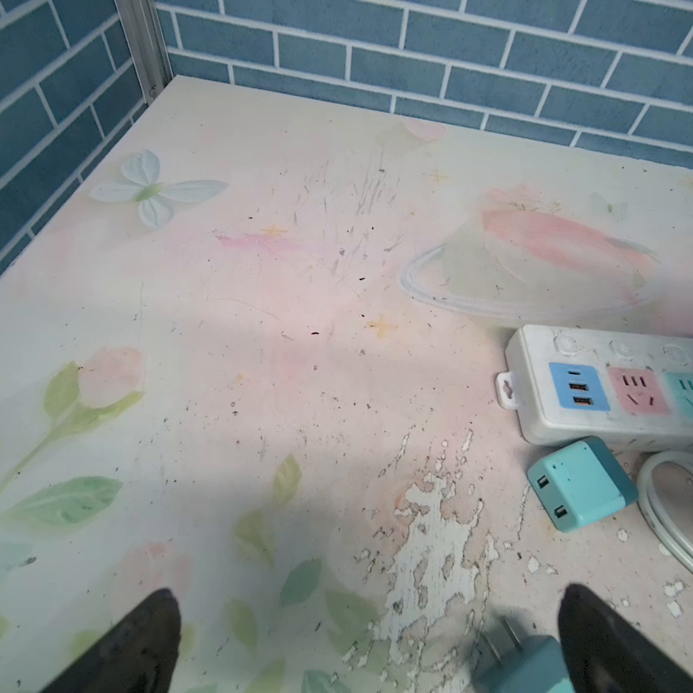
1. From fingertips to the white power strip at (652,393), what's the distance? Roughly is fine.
10 in
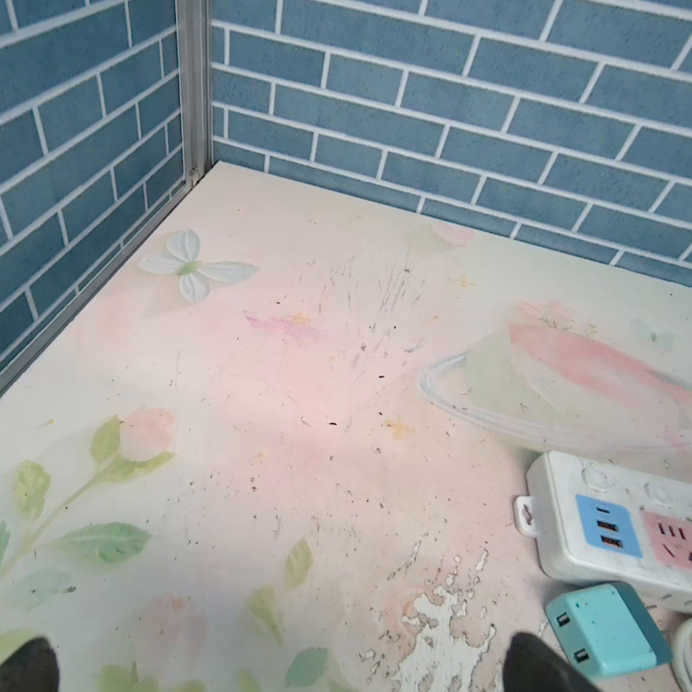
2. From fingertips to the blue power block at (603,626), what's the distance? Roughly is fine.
10 in
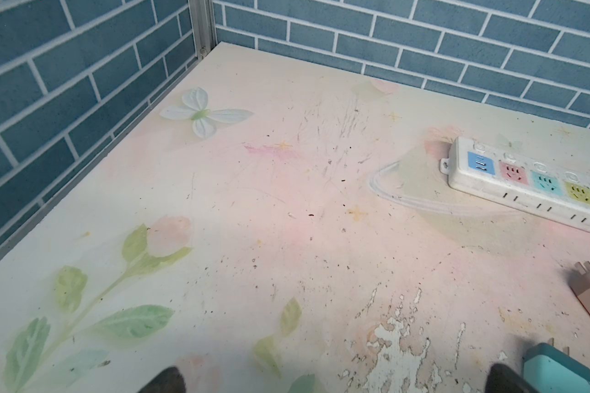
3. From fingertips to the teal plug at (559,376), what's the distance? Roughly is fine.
9 in
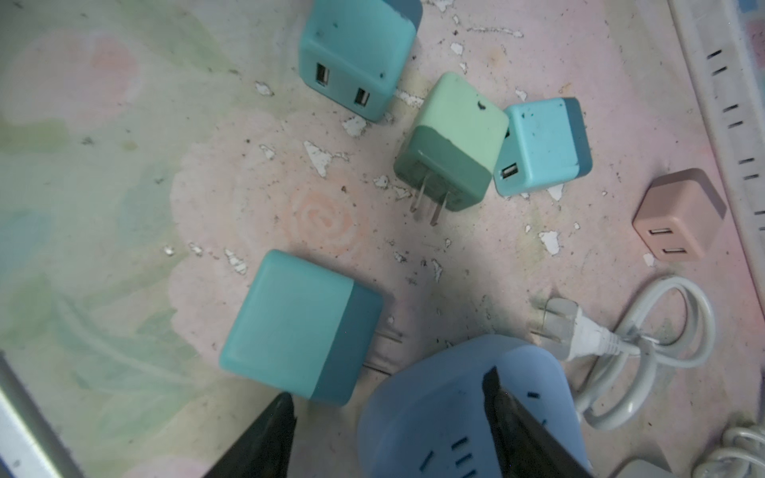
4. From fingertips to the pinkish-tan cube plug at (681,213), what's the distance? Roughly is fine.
8 in
